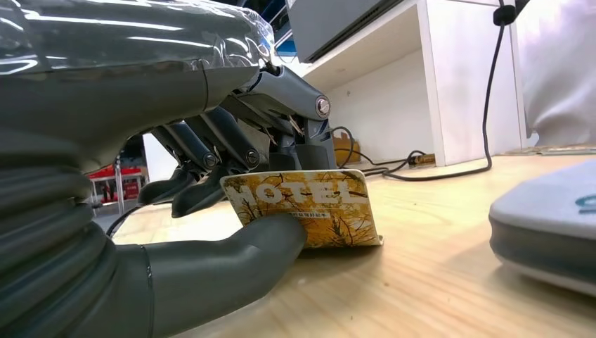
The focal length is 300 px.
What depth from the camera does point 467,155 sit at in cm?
40.6
